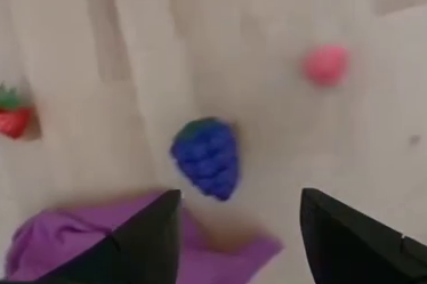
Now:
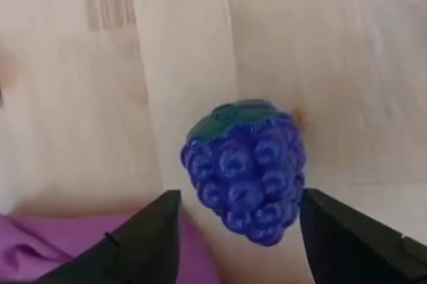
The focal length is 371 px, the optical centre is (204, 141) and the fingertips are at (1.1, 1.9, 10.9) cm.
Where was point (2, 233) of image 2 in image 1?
[51, 220]
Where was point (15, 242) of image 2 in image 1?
[60, 225]
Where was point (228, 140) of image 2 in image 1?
[196, 139]
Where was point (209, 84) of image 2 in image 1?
[180, 110]
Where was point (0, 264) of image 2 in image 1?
[52, 240]
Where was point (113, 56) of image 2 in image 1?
[119, 97]
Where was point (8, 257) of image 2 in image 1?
[57, 235]
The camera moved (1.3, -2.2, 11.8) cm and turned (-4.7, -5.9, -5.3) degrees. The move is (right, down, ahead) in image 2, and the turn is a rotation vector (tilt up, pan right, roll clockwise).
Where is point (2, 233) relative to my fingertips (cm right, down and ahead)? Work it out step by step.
In image 1: (51, 220)
Lens distortion: small
With the camera's turn undone = (51, 220) rotated by (4.7, 5.9, 5.3) degrees = (91, 174)
Disparity in x = 91 - 2 = 89 px
Pixels from centre = 91 - 204 = -113 px
Depth = (focal length × move right - pixels from centre × move ahead) / disparity = (371 × 1.3 - (-113) × 11.8) / 89 = (482.3 - (-1333.4)) / 89 = 1815.7 / 89 = 20.4 cm
Right of the camera ≈ -11.3 cm
Down from the camera ≈ 5.1 cm
Offset = (right, down, depth) - fingertips = (-11.3, 5.1, 20.4) - (1.1, 1.9, 10.9) = (-12.4, 3.2, 9.5) cm
Between the fingers? no
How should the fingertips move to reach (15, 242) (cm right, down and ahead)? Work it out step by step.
In image 1: (60, 225)
Lens distortion: small
With the camera's turn undone = (60, 225) rotated by (4.7, 5.9, 5.3) degrees = (99, 180)
Disparity in x = 99 - 15 = 84 px
Pixels from centre = 99 - 204 = -105 px
Depth = (focal length × move right - pixels from centre × move ahead) / disparity = (371 × 1.3 - (-105) × 11.8) / 84 = (482.3 - (-1239)) / 84 = 1721.3 / 84 = 20.5 cm
Right of the camera ≈ -10.6 cm
Down from the camera ≈ 5.6 cm
Offset = (right, down, depth) - fingertips = (-10.6, 5.6, 20.5) - (1.1, 1.9, 10.9) = (-11.7, 3.7, 9.6) cm
Between the fingers? no
